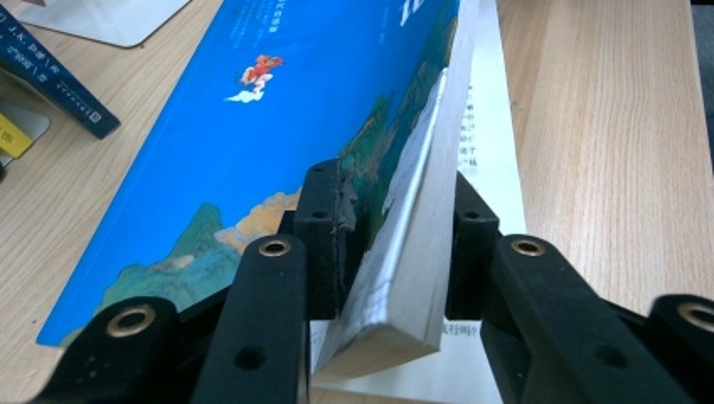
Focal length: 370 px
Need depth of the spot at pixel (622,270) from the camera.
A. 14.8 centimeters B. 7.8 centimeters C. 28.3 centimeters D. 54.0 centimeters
A. 14.8 centimeters
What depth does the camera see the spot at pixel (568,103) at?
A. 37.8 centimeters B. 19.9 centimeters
B. 19.9 centimeters
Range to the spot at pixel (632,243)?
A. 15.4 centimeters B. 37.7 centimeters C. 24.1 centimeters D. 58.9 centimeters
A. 15.4 centimeters
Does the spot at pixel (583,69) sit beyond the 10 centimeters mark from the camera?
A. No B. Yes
B. Yes
